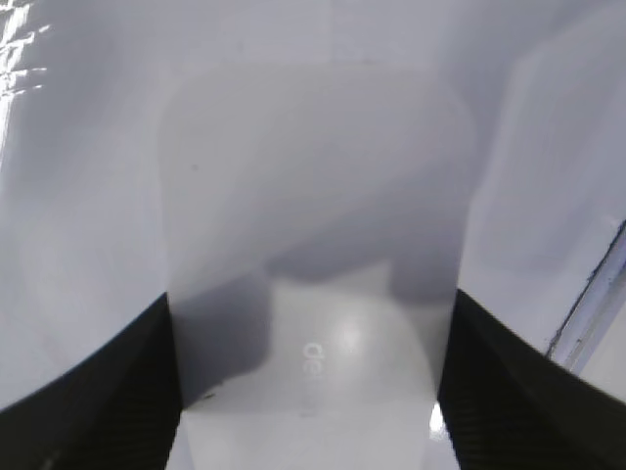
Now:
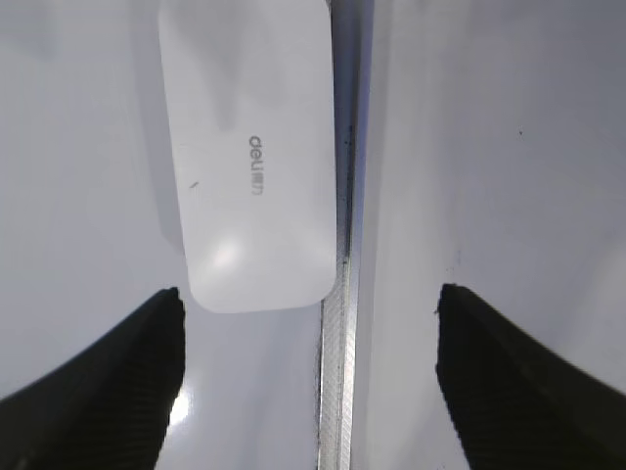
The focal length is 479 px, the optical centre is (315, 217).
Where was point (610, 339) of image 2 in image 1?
out of view
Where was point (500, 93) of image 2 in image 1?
out of view
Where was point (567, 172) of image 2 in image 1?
out of view
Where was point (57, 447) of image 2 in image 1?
on the gripper
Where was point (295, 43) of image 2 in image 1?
out of view
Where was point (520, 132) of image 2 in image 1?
out of view
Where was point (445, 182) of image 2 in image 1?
out of view
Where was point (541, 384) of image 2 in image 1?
on the gripper
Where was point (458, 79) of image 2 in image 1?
out of view
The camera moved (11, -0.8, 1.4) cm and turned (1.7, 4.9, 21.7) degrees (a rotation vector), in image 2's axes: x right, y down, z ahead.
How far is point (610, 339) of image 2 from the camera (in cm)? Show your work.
Same point in image 1: out of view, so can't triangulate
Depth ≈ 27.2 cm
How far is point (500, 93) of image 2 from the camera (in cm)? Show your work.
Same point in image 1: out of view, so can't triangulate
Depth ≈ 22.5 cm
